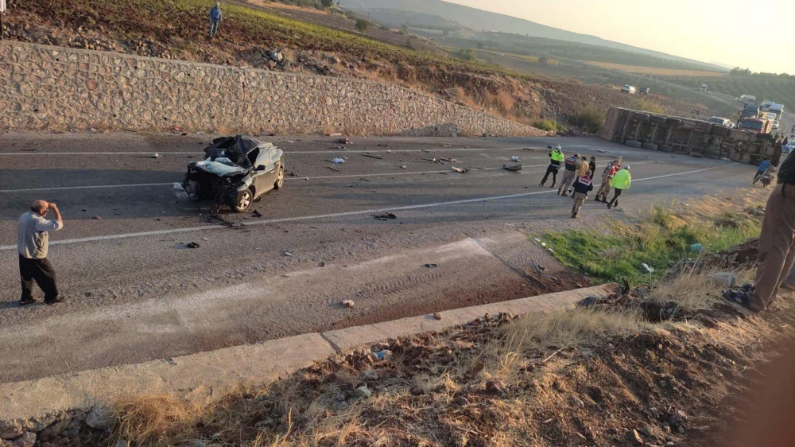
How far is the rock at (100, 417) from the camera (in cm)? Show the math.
Opposite edges: (85, 419), (111, 419)
Physical size ≈ 25.1 cm
Apparent size = 111 − 85 = 26 px
Focal length ≈ 530 px
Distance = focal length × physical size ÷ apparent size = 530 × 25.1 ÷ 26 = 511.7 cm
